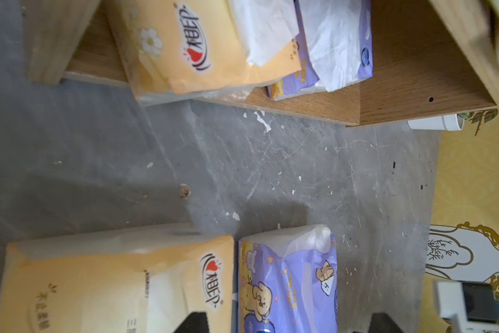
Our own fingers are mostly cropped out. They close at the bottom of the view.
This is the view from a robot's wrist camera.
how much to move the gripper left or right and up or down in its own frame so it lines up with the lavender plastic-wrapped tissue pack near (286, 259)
Go 0.2 cm to the right and 5.2 cm down.
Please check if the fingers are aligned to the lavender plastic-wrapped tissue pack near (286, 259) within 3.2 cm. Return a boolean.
false
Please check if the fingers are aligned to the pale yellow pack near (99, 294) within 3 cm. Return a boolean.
false
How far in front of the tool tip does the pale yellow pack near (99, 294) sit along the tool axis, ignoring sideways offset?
About 1.6 cm along the axis.
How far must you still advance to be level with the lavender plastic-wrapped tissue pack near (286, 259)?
I'd say 9.0 cm.
